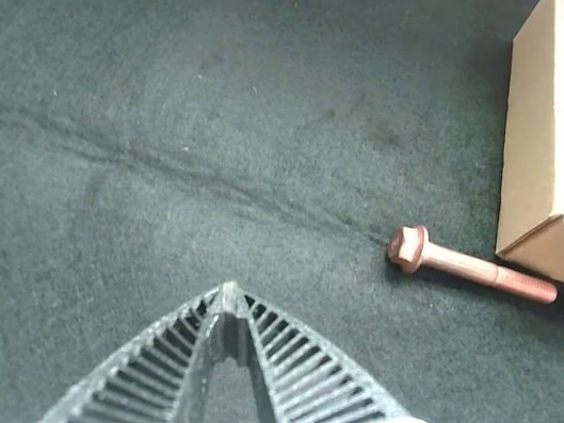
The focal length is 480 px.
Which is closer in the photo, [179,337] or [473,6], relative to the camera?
[179,337]

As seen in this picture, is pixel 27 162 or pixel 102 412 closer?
pixel 102 412

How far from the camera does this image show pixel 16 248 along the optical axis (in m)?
0.168

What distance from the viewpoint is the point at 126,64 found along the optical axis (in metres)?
0.214

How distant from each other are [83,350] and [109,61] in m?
0.124

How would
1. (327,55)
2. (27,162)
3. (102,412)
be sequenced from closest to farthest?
1. (102,412)
2. (27,162)
3. (327,55)

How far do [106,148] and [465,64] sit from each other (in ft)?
0.621

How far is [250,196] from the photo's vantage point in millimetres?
198

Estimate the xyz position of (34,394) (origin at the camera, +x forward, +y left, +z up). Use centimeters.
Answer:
(15.0, 7.7, -5.7)

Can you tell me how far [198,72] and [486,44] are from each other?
0.163 m

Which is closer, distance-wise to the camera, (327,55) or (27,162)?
(27,162)

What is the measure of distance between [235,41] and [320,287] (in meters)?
0.126

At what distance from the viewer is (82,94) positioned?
0.663ft

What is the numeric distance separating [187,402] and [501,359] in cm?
14.6

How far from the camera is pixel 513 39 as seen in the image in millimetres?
281

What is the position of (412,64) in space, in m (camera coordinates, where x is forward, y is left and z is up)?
(0.254, -0.067, 0.076)

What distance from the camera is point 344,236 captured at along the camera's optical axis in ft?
0.653

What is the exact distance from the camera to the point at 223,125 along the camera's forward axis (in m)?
0.211

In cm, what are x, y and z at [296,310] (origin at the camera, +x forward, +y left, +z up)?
(18.0, -0.6, -3.7)

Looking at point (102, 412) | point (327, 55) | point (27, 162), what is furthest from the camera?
point (327, 55)

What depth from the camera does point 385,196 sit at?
21.2 cm

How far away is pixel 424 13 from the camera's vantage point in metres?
0.274

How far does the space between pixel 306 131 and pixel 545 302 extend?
4.84 inches
